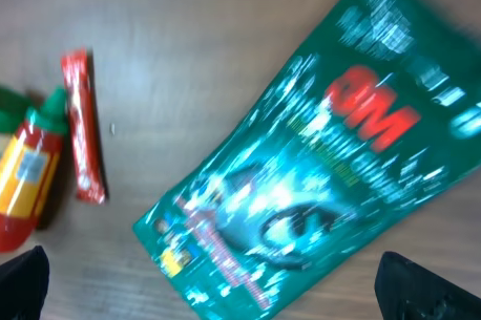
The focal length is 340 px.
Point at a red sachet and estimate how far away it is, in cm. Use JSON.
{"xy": [90, 194], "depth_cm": 33.9}
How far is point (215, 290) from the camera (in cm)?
28.0
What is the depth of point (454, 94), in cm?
21.1
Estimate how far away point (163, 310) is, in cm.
32.1
